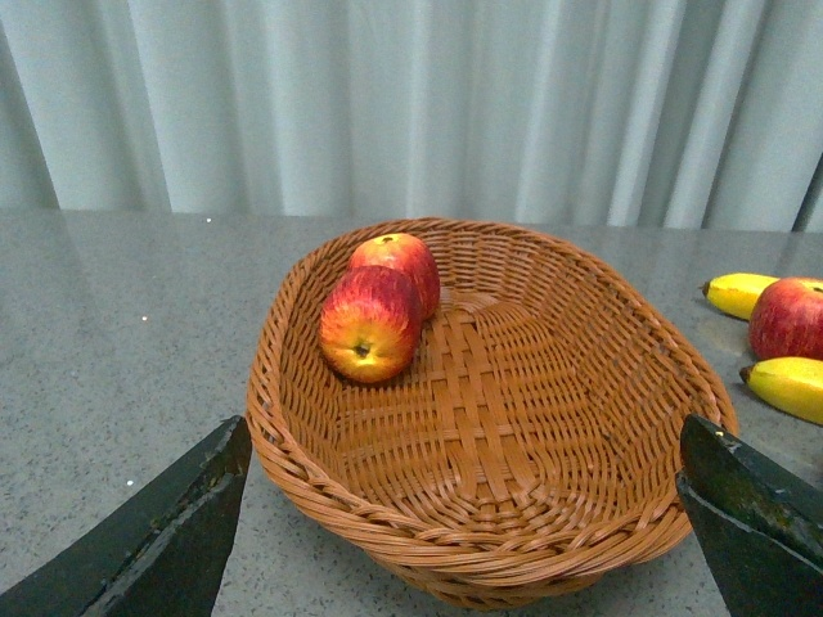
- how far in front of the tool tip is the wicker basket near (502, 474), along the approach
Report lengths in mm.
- 115 millimetres
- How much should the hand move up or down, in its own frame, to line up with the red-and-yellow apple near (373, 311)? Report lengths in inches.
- down 3.2 inches
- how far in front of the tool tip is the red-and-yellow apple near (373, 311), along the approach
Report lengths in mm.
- 187 millimetres
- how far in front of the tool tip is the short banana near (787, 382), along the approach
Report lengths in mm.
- 187 millimetres
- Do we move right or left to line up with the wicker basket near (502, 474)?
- right
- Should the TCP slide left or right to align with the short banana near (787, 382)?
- right
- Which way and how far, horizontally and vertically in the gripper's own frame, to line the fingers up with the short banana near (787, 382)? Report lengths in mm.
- right 236 millimetres, then down 133 millimetres
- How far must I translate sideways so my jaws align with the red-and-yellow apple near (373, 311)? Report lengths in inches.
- left 1.2 inches
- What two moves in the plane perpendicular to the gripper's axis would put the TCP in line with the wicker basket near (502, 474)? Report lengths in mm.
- right 39 millimetres, then down 138 millimetres
